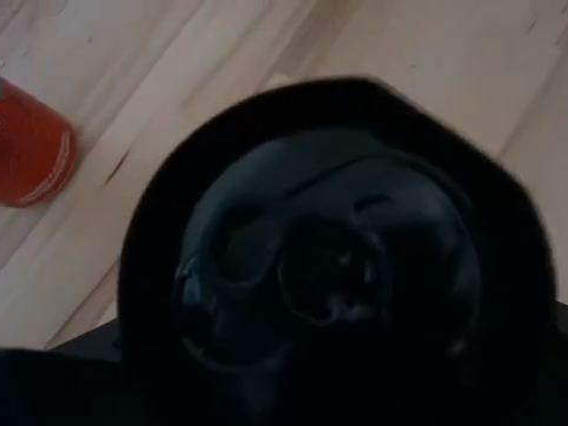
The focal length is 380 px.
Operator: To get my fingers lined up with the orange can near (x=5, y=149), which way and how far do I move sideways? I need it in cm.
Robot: 16.1 cm left.
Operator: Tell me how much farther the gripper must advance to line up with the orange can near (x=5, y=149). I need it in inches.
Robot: ~3.4 in.
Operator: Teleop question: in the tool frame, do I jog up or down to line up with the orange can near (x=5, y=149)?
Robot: Up.
